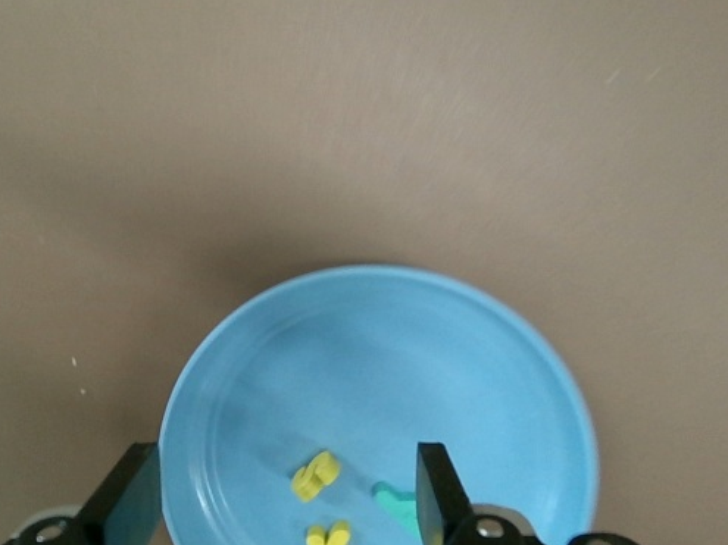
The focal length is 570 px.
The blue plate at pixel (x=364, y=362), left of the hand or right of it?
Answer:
right
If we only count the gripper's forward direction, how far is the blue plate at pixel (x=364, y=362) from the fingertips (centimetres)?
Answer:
10.5
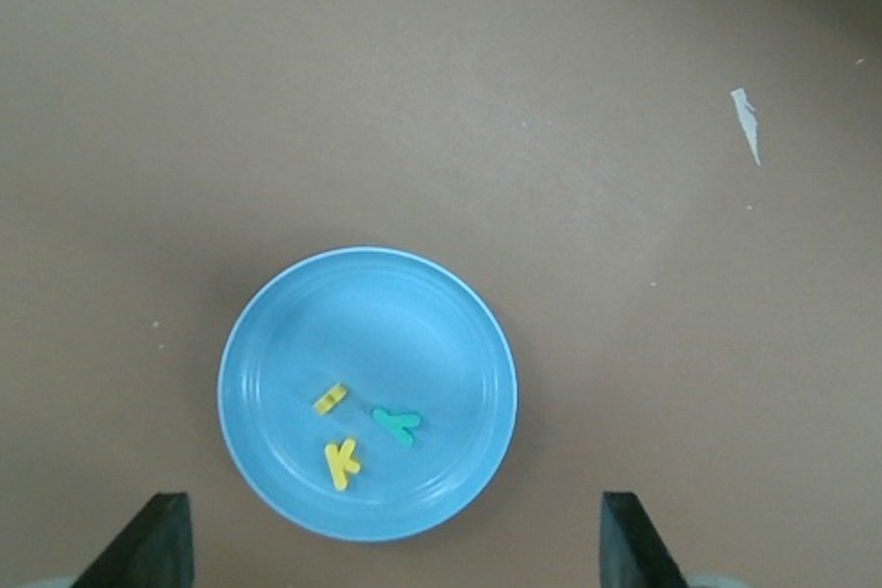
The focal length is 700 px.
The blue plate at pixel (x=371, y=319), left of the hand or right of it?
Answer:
left
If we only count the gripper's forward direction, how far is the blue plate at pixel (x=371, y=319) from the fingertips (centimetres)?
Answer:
30.9
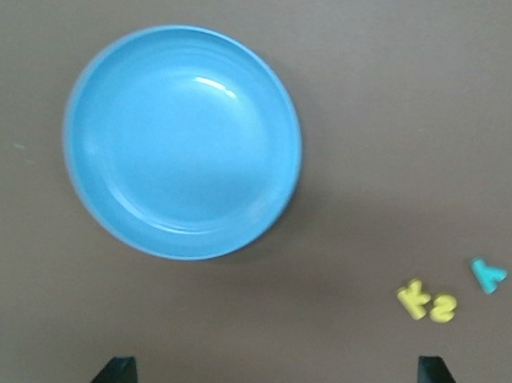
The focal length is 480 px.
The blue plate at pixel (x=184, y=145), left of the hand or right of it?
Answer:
left
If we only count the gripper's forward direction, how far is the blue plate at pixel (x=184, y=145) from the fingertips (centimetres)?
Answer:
26.0
